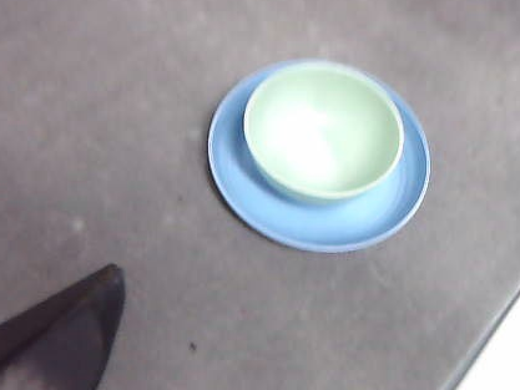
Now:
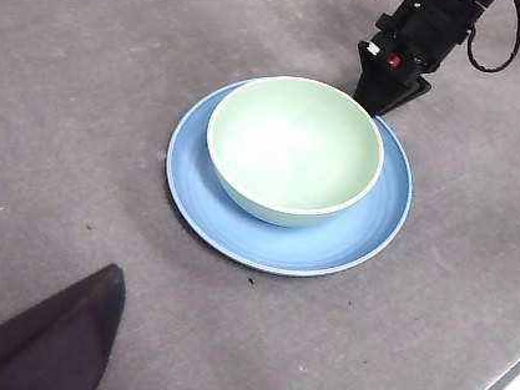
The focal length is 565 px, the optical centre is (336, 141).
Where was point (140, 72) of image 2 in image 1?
[37, 129]
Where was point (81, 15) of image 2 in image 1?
out of view
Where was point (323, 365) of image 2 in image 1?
out of view
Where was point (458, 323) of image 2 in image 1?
[400, 339]
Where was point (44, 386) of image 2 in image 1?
on the gripper
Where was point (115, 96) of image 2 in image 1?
[15, 164]
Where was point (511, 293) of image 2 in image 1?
[448, 294]
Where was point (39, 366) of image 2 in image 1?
on the gripper
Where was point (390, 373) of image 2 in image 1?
out of view
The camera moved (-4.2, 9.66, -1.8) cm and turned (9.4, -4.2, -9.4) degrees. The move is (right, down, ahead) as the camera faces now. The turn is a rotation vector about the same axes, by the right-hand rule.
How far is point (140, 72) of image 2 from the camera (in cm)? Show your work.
Match in image 1: (37, 129)
Lens distortion: small
Corrected for the turn = (37, 129) rotated by (-9.4, 4.2, 9.4) degrees = (85, 177)
Disparity in y = 177 − 72 = 105 px
Pixels from centre = 177 − 141 = 36 px
Depth = (focal length × move down − pixels from centre × move ahead) / disparity = (565 × 9.66 − 36 × (-1.8)) / 105 = (5457.9 − (-64.8)) / 105 = 5522.7 / 105 = 52.6 cm
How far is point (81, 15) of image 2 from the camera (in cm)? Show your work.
Match in image 1: out of view, so can't triangulate
Depth by eye ≈ 56.5 cm
